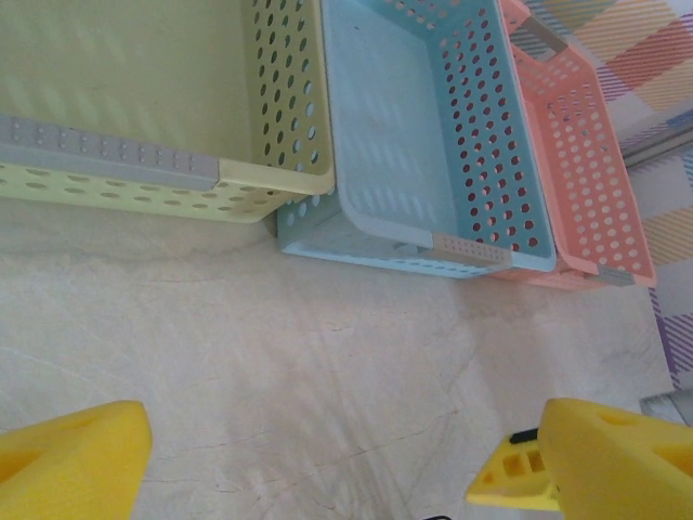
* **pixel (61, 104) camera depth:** 22 cm.
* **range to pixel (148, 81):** 26 cm.
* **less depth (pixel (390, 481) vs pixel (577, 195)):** Pixel (390, 481).
